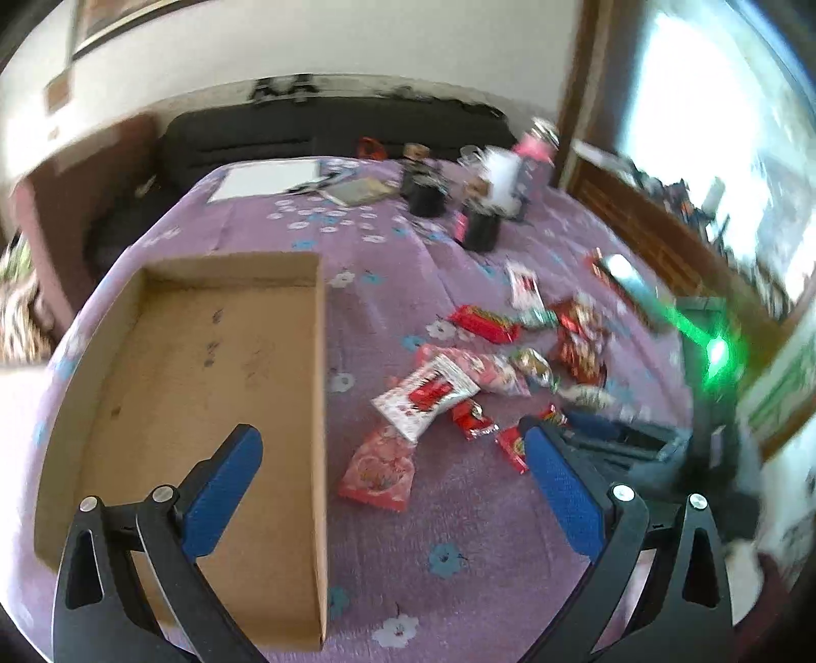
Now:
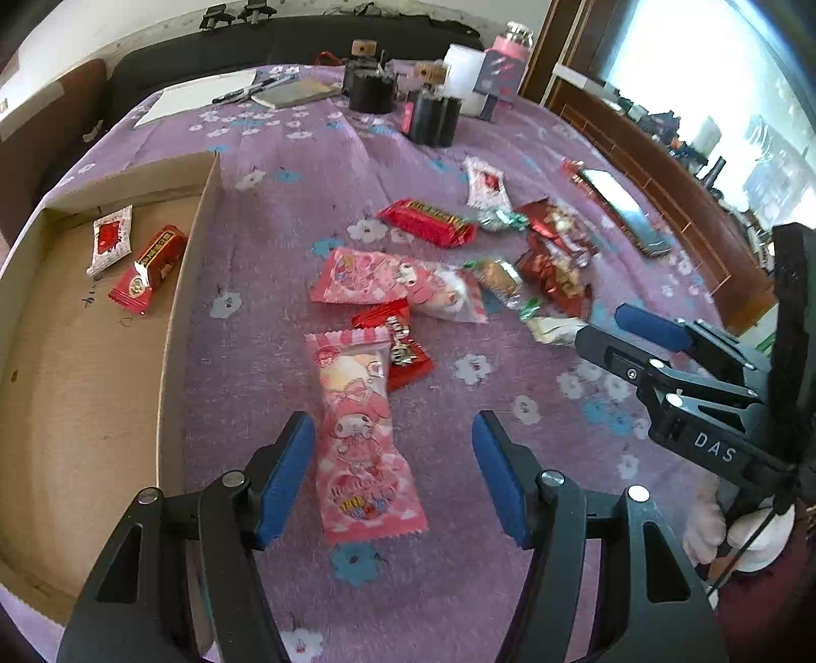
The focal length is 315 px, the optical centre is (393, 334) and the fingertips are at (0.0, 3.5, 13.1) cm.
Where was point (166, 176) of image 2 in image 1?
[270, 266]
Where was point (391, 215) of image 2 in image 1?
[459, 319]
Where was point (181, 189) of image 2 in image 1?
[283, 279]
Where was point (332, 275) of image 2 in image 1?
[424, 365]
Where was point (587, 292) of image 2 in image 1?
[602, 370]
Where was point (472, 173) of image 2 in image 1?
[513, 276]
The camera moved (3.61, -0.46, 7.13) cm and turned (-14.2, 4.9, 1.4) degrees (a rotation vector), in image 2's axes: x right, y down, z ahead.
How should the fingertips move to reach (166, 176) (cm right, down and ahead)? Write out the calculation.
Same point in image 1: (270, 266)
Lens distortion: too large to triangulate
Depth by eye ≈ 17.6 cm
Right of the camera ≈ -17.8 cm
Down from the camera ≈ -12.4 cm
Offset = (right, down, depth) - fingertips = (-17.8, -12.4, 17.6) - (0.0, 3.5, 13.1) = (-17.8, -15.9, 4.5) cm
Would the fingertips close on that exact spot? no
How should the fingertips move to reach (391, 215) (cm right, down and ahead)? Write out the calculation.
Same point in image 1: (459, 319)
Lens distortion: small
Corrected for the turn = (459, 319) rotated by (14.2, -4.9, -1.4) degrees = (432, 238)
Parallax in x = 432 - 391 = 41 px
Pixels from centre = 432 - 393 = 39 px
Depth = (focal length * move right - pixels from centre * move ahead) / parallax = (315 * 3.61 - 39 * 7.13) / 41 = (1137.15 - 278.07) / 41 = 859.08 / 41 = 21.0 cm
Right of the camera ≈ -0.1 cm
Down from the camera ≈ -8.3 cm
Offset = (right, down, depth) - fingertips = (-0.1, -8.3, 21.0) - (0.0, 3.5, 13.1) = (-0.1, -11.8, 7.9) cm
Would the fingertips close on that exact spot? no
